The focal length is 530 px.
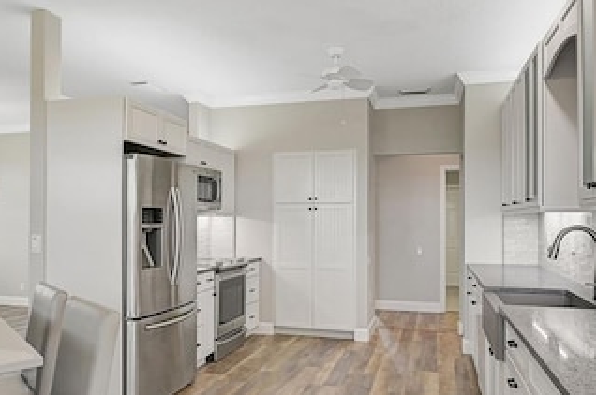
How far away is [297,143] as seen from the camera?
6004 millimetres

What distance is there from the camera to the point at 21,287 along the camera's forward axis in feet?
25.8

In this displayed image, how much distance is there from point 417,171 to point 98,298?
524 centimetres

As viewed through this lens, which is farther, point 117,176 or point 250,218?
point 250,218

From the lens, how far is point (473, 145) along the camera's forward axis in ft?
17.4

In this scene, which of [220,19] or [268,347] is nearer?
[220,19]

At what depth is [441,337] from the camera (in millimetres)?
5862

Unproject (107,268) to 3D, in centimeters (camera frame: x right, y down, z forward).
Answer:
(-128, 48, 343)

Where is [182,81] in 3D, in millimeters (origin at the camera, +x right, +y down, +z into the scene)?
(-1214, -1203, 5435)

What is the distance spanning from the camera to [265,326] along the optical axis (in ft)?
19.5

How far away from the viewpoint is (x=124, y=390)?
3369 millimetres

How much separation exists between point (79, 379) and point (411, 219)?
20.7 ft

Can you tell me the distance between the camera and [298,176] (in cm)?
595

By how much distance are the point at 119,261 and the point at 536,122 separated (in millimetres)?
2784

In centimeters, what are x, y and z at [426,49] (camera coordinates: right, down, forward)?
(107, -124, 458)

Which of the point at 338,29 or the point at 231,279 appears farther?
the point at 231,279

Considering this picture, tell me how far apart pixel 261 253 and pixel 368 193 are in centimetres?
139

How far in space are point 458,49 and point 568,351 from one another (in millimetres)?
3407

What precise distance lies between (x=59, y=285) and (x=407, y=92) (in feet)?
13.9

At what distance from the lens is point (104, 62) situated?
4.85m

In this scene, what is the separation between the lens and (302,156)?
5.94 metres

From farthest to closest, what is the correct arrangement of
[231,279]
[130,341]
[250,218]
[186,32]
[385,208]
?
[385,208]
[250,218]
[231,279]
[186,32]
[130,341]

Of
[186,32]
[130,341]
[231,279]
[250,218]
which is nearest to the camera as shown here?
[130,341]
